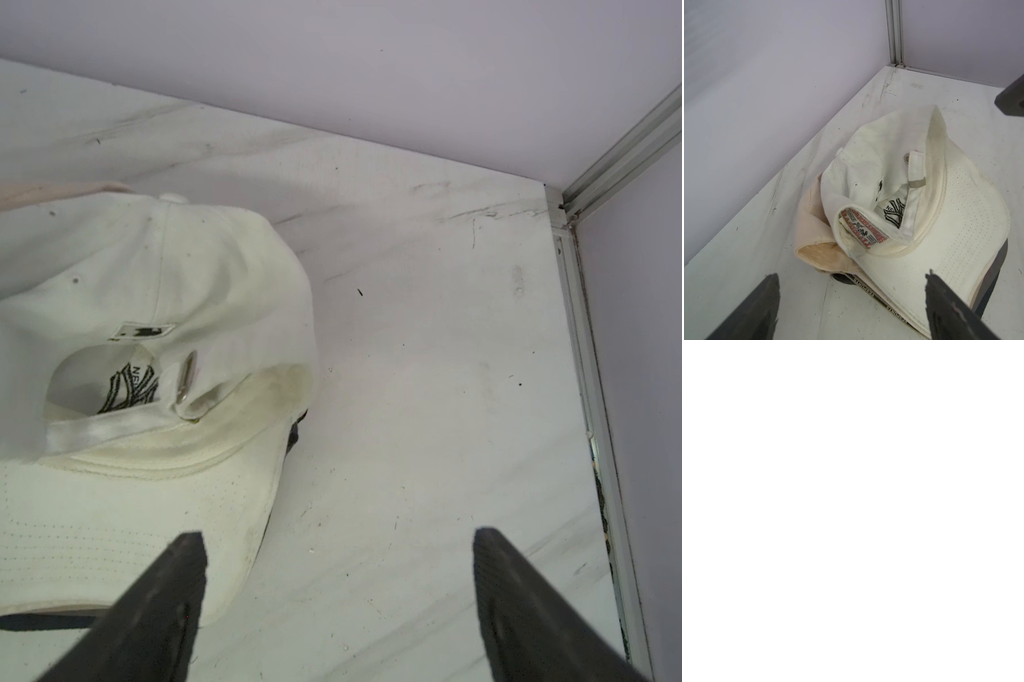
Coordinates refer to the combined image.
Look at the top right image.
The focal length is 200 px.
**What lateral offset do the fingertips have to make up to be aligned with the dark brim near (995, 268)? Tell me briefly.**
0.177 m right, more or less.

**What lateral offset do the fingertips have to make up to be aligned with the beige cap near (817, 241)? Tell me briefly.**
0.032 m left, more or less.

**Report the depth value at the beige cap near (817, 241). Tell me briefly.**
That's 0.173 m.

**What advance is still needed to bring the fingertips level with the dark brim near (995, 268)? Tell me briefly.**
0.108 m forward.

